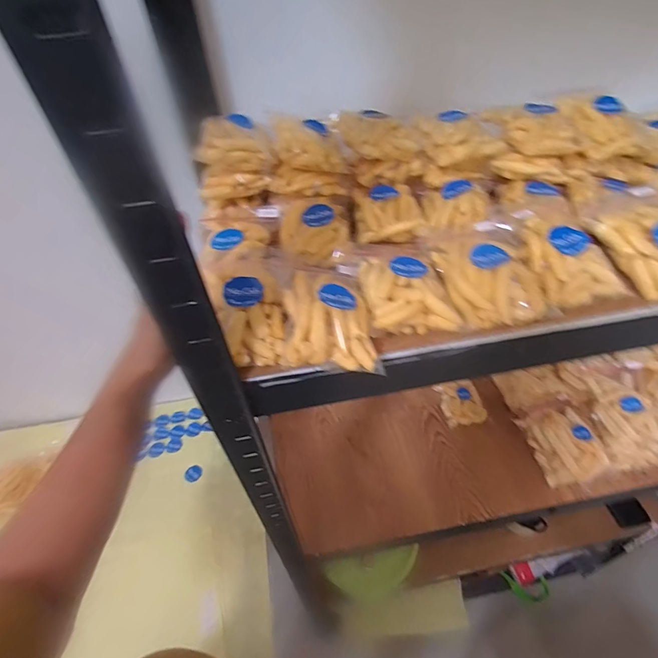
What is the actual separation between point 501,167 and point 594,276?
0.463 ft

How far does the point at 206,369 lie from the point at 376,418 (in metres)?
0.530

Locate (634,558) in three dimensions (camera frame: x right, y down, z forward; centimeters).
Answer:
(86.7, 65.1, 110.1)

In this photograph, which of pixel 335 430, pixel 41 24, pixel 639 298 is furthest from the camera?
pixel 335 430

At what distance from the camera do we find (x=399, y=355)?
278 mm

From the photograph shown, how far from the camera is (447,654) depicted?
1.026 m

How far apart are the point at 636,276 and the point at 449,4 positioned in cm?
38.7

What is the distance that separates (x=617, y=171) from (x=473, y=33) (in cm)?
25.2

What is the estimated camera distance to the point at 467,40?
1.583ft

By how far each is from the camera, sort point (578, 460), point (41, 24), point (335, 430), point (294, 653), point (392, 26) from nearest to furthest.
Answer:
point (41, 24) → point (392, 26) → point (578, 460) → point (335, 430) → point (294, 653)

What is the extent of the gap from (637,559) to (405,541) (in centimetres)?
95.9

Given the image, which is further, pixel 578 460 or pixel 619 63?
pixel 578 460

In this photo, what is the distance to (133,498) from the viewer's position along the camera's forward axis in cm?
59.6

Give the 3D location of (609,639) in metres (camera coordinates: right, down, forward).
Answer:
(0.776, 0.858, 1.072)

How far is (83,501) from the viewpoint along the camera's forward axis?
1.119ft

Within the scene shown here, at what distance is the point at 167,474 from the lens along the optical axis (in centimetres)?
62.7

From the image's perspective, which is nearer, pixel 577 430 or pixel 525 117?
pixel 525 117

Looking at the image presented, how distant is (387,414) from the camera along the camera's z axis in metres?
0.732

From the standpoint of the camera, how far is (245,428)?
0.310 m

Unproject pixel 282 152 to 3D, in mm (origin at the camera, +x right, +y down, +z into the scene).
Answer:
(-41, -156, 343)

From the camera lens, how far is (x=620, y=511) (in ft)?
2.906

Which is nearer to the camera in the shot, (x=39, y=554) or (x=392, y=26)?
(x=39, y=554)

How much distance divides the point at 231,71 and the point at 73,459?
0.397 meters
